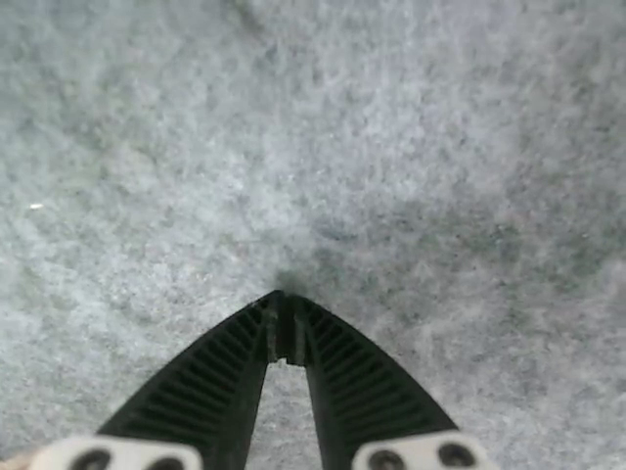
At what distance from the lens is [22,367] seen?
13.5 cm

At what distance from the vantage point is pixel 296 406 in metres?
0.138

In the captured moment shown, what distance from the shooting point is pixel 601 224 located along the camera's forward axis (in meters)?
0.112

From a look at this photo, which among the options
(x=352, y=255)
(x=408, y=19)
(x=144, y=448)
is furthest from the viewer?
(x=352, y=255)

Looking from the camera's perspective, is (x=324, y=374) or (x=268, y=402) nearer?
(x=324, y=374)

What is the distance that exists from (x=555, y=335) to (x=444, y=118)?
0.070m

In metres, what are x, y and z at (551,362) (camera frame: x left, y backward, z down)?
(-0.070, -0.128, 0.038)

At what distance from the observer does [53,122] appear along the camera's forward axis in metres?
0.106

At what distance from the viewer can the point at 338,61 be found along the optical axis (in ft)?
0.323

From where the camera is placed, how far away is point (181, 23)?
96mm

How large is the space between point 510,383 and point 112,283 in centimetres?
11.8

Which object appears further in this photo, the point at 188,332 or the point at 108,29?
the point at 188,332

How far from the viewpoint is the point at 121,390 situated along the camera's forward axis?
13.8cm

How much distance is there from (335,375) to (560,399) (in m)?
0.083

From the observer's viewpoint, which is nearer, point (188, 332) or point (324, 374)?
point (324, 374)

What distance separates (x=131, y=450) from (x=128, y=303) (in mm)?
60

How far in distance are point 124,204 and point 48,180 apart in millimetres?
19

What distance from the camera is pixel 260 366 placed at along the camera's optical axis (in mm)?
106

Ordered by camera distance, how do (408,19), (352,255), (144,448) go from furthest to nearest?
(352,255) → (408,19) → (144,448)

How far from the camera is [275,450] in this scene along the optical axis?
0.475 ft

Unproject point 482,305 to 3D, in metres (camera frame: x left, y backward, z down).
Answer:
(-0.047, -0.121, 0.020)

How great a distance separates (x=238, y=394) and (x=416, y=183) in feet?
0.207

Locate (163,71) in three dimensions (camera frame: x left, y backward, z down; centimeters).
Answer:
(3.3, -10.0, -3.6)
